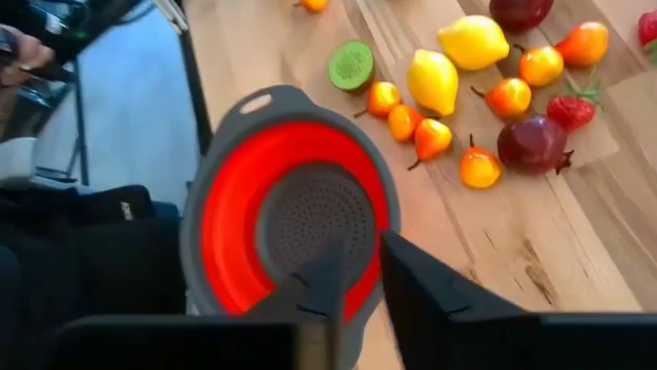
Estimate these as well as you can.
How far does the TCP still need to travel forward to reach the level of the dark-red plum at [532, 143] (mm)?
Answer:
Around 142 mm.
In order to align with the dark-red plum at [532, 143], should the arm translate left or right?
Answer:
Right.
